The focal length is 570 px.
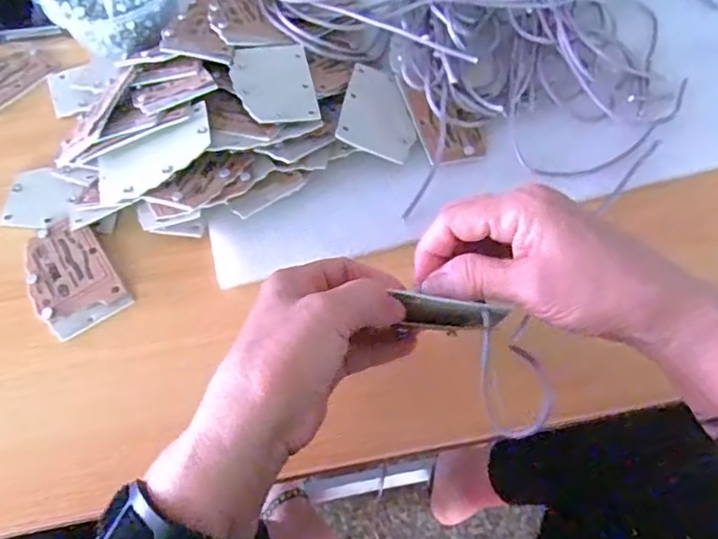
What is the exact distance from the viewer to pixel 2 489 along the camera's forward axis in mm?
315

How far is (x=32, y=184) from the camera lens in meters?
0.407

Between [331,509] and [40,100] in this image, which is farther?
[331,509]

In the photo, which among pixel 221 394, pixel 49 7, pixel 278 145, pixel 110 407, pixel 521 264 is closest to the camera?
pixel 221 394

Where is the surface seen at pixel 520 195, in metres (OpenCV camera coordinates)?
(0.075, -0.035, 0.270)

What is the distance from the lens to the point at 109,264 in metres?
0.374

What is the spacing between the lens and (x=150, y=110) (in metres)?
0.375

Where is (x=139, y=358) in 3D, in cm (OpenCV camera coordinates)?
(-14.2, 5.8, 35.8)

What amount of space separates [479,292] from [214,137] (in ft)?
0.660

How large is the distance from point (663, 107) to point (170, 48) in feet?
1.193

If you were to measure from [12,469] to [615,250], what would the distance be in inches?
13.60

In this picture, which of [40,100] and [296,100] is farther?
[40,100]

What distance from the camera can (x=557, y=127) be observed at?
421mm

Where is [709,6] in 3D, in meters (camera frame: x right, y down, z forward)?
(0.296, -0.222, 0.498)

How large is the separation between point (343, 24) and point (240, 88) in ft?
0.358

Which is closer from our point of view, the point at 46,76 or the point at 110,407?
the point at 110,407

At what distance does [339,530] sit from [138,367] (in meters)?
0.696

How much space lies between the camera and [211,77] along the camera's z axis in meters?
0.385

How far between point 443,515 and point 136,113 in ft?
2.242

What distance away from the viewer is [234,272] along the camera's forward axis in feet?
1.209

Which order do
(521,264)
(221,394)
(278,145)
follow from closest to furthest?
(221,394), (521,264), (278,145)

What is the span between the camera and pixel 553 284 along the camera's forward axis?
260mm

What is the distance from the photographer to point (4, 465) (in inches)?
12.61
